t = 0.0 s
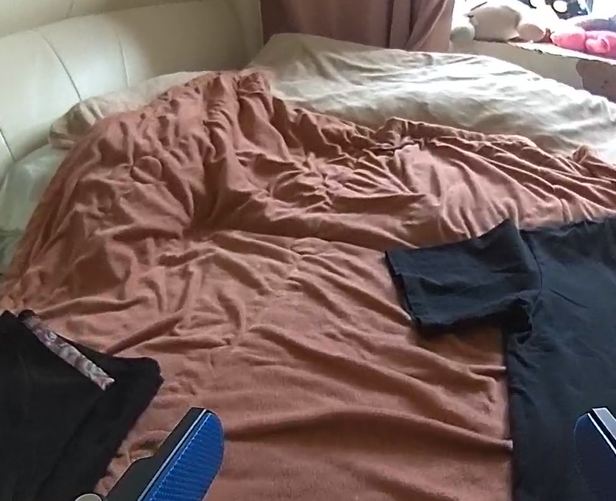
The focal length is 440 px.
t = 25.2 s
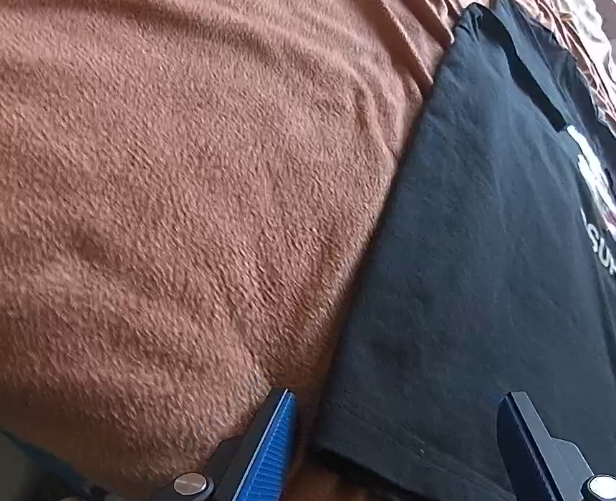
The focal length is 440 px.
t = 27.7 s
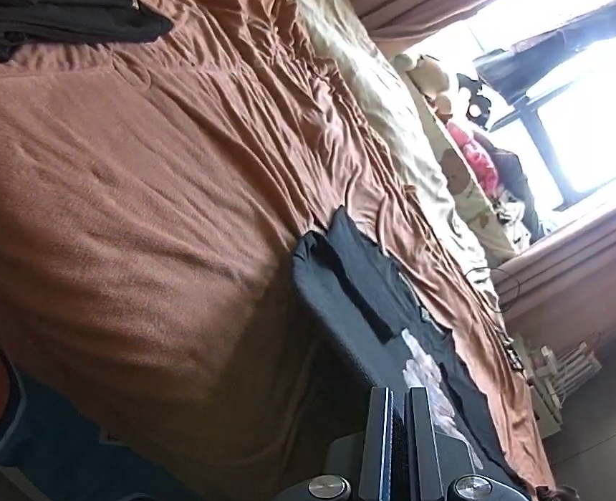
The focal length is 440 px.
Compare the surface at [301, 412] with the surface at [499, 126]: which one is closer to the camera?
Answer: the surface at [301, 412]
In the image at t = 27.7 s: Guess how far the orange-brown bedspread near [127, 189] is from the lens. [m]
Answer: approximately 0.306 m
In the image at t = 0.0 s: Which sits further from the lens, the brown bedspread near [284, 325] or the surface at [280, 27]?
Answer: the surface at [280, 27]
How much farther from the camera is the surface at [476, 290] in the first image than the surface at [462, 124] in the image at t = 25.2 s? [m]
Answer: 0.261 m
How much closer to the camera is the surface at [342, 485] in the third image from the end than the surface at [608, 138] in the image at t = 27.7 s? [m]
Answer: 2.004 m
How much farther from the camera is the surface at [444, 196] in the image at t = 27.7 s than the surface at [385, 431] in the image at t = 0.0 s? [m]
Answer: 1.187 m
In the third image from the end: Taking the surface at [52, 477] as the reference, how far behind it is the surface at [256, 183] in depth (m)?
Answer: approximately 0.459 m
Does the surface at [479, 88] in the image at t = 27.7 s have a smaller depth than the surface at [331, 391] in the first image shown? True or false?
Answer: false
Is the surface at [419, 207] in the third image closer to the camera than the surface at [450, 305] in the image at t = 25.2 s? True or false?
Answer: false
